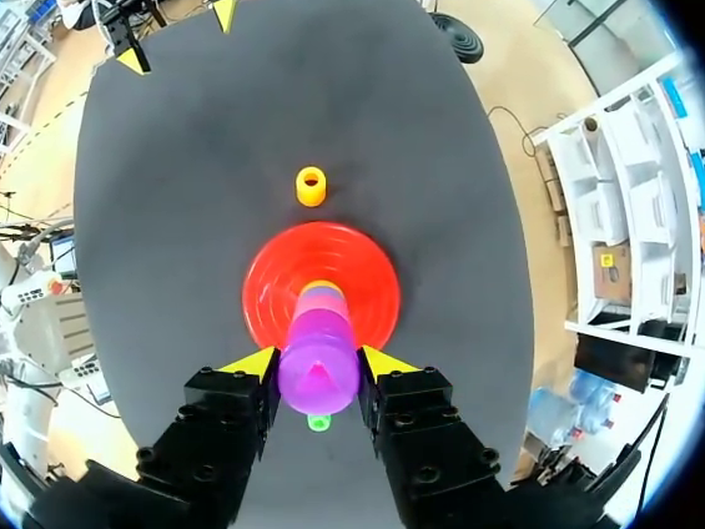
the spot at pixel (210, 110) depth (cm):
26.8
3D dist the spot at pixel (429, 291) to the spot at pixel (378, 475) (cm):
28.3
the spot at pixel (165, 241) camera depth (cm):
26.6
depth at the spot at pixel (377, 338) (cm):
27.4
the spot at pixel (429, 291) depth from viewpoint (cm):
30.1
